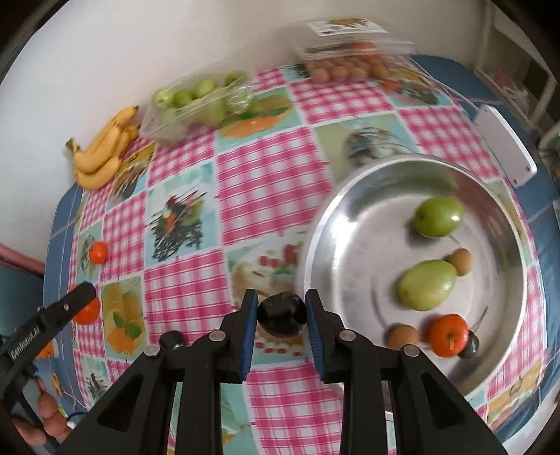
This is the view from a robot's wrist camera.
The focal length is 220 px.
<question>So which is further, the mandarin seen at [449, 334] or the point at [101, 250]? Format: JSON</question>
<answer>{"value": "point at [101, 250]"}</answer>
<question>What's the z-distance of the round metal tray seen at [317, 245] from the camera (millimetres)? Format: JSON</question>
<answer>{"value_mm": 159}</answer>
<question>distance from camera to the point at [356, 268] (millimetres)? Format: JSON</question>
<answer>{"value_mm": 173}</answer>
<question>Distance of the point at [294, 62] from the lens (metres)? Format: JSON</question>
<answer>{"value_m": 0.289}</answer>
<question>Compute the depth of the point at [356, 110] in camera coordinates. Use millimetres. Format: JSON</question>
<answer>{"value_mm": 220}</answer>
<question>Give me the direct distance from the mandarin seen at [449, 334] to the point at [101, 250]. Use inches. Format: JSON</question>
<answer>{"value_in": 16.7}</answer>
